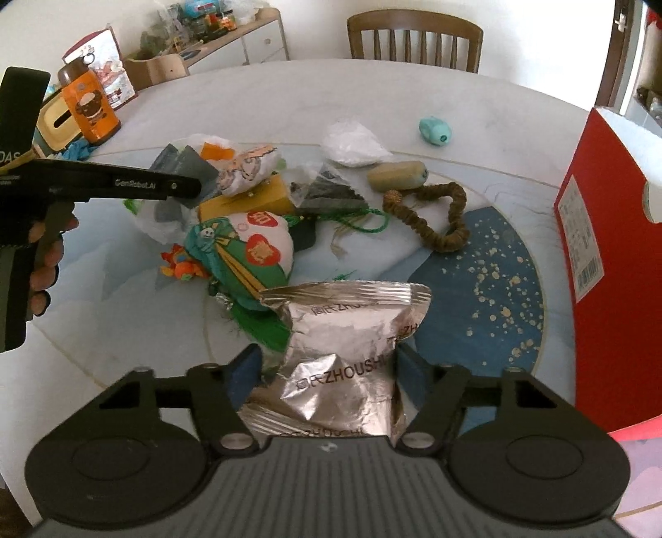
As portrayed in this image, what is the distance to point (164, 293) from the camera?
222mm

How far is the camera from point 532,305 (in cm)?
18.0

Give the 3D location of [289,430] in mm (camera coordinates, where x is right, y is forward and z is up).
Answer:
(-17, 122, -66)

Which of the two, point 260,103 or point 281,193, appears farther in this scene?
point 260,103

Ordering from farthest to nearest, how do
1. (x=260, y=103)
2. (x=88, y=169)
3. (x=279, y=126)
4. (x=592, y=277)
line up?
(x=260, y=103), (x=279, y=126), (x=592, y=277), (x=88, y=169)

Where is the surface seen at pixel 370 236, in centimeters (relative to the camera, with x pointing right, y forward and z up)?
(3.1, 22.8, 3.0)

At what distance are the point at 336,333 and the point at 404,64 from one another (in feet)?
1.654

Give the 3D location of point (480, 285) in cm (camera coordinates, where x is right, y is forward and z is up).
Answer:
(10.4, 19.4, -0.6)

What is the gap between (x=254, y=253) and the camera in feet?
0.588

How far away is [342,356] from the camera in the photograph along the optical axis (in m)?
0.130

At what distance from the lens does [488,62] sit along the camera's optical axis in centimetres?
82.9

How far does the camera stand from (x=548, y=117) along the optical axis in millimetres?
315

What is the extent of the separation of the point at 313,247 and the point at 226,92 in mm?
400

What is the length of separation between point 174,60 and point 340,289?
78.2cm

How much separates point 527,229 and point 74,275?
443 millimetres

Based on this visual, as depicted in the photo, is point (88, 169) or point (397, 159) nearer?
point (88, 169)

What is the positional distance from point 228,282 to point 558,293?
23.0cm

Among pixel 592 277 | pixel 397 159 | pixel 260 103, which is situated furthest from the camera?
pixel 260 103

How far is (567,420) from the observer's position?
50 mm

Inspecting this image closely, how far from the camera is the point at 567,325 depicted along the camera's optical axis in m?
0.167

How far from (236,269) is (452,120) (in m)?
0.302

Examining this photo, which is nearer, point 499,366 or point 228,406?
point 228,406

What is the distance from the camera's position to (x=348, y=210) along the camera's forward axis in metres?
0.230
